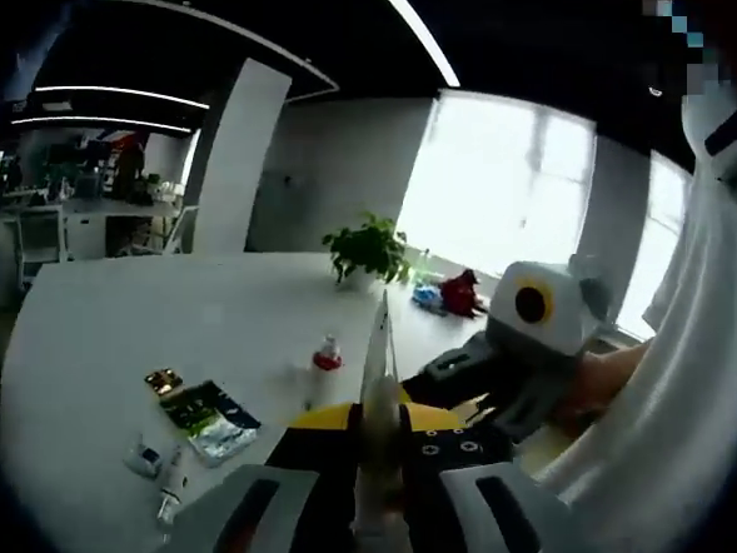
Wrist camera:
[INFO] green sachet in view: Y
[INFO] sensor-to-potted plant near (x=365, y=247) distance: 1.118 m
[INFO] the gold sachet near (x=163, y=382)/the surface at (x=313, y=152) farther from lens: the surface at (x=313, y=152)
